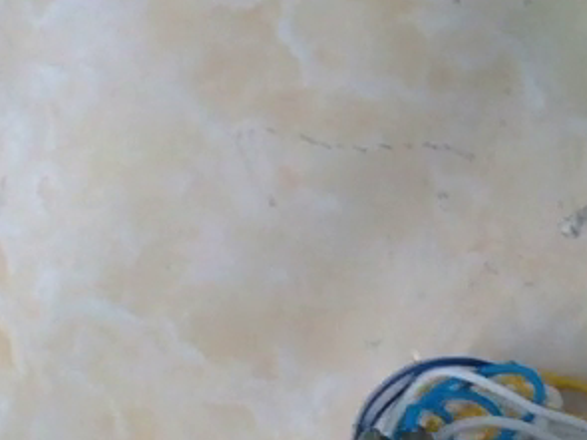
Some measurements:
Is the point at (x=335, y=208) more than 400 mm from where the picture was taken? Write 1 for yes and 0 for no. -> 0
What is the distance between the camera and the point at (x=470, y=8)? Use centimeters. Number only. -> 22.0
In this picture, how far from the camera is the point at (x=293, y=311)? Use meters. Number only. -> 0.235
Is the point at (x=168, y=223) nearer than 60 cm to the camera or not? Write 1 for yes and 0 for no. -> 1
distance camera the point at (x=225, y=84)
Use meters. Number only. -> 0.250
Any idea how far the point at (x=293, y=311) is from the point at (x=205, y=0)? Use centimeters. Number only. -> 9.1
